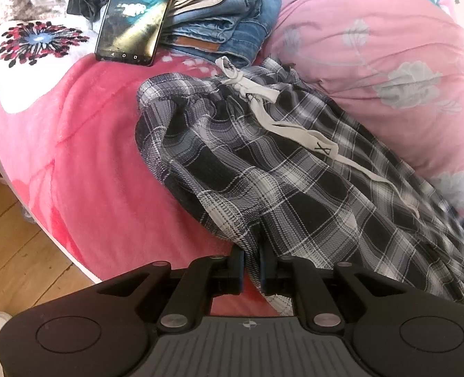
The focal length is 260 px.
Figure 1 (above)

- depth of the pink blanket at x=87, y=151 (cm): 17
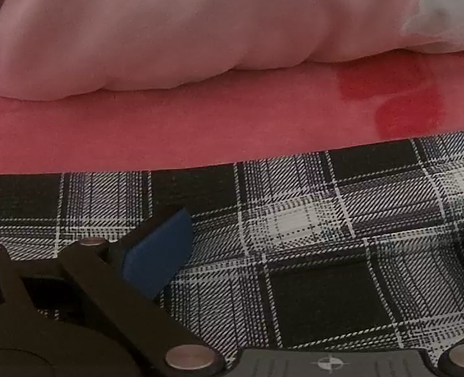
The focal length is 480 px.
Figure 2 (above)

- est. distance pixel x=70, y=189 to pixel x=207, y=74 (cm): 9
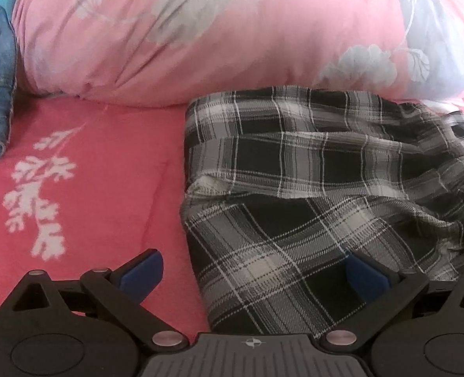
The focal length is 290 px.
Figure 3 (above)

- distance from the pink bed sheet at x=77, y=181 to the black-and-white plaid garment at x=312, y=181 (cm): 19
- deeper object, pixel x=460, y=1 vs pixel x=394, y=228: pixel x=460, y=1
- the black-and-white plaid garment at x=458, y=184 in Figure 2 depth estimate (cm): 15
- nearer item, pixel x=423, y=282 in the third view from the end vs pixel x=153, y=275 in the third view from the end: pixel x=153, y=275 in the third view from the end
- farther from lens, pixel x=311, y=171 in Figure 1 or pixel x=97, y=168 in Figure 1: pixel x=311, y=171 in Figure 1
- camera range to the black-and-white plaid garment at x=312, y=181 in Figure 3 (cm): 20
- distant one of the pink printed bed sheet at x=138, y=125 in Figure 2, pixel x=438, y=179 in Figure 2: pink printed bed sheet at x=138, y=125 in Figure 2
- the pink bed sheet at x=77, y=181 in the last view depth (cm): 22
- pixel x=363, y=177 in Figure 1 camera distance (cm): 25
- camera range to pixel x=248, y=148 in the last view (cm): 20
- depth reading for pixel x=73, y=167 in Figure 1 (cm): 17
